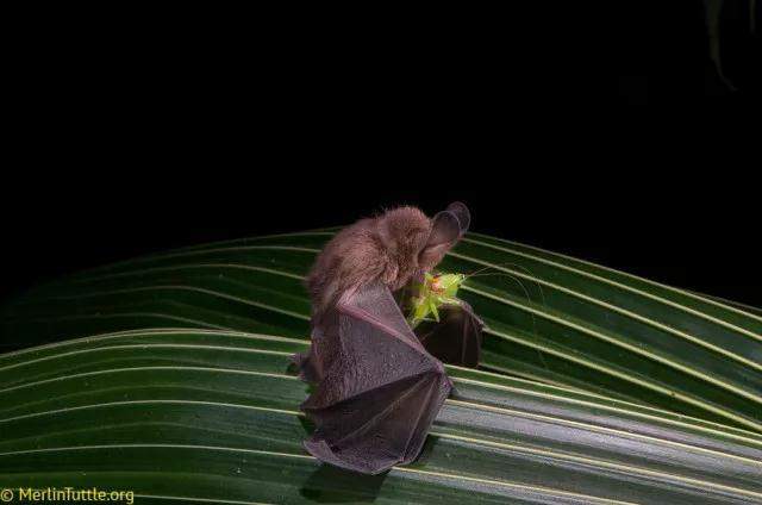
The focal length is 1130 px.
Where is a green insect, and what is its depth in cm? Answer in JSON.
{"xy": [433, 297], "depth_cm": 33.0}
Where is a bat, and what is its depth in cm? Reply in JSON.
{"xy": [373, 341], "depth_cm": 30.4}
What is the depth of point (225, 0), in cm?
45.3
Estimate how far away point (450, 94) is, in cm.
48.0
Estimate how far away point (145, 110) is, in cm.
48.1
